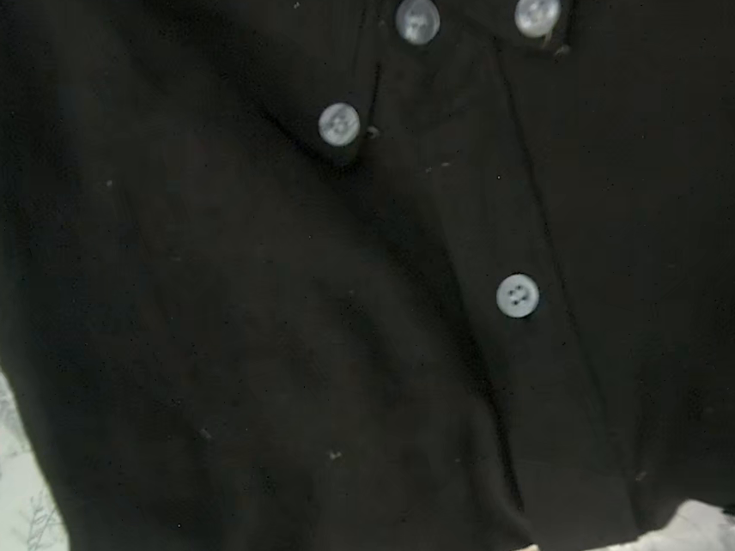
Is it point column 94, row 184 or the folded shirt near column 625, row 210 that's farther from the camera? Point column 94, row 184
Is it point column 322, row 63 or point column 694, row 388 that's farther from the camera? Point column 322, row 63
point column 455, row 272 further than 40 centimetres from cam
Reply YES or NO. NO
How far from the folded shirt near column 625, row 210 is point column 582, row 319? 2.8 centimetres
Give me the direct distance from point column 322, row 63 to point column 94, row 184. 6.4 centimetres
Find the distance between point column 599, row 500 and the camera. 14.0 centimetres
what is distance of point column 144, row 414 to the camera 15.6 centimetres
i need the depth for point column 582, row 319 14.2 centimetres
